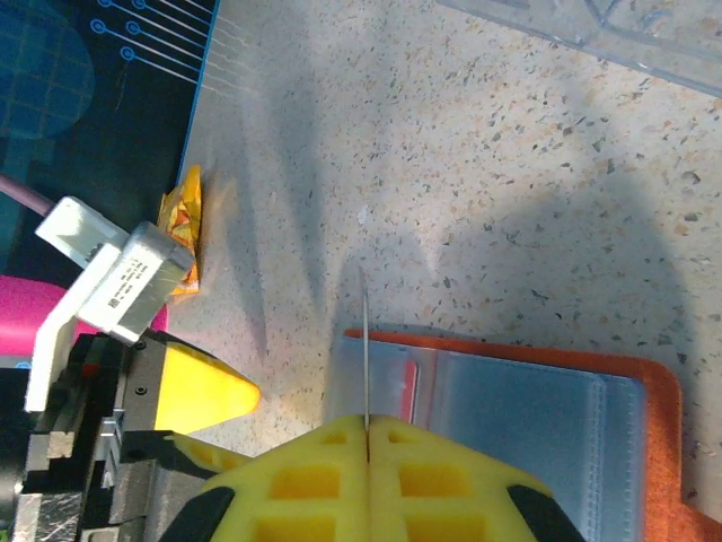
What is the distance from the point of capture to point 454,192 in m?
0.179

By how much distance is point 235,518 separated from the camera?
57 millimetres

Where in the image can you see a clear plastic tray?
[598,34]

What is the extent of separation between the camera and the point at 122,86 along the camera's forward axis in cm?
61.3

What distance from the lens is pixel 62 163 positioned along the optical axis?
0.584m

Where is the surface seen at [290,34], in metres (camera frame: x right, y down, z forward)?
(-0.059, -0.199, 0.362)

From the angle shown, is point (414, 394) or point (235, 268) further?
point (235, 268)

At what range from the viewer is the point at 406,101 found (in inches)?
8.53

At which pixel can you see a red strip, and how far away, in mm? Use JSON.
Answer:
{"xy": [408, 390], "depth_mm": 162}

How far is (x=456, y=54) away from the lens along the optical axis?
193 mm

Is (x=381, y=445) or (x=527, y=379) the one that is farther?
(x=527, y=379)

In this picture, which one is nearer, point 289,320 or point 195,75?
point 289,320

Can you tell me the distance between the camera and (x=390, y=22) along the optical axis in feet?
0.793

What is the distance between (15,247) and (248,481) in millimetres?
666

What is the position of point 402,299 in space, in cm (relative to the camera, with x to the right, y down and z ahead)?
(1.7, 1.0, 19.2)

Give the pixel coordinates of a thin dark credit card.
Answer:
(367, 340)

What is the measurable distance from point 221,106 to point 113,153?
0.228 meters

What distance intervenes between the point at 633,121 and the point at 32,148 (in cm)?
67.8

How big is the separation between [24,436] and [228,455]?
73 mm

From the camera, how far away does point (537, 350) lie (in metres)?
0.135
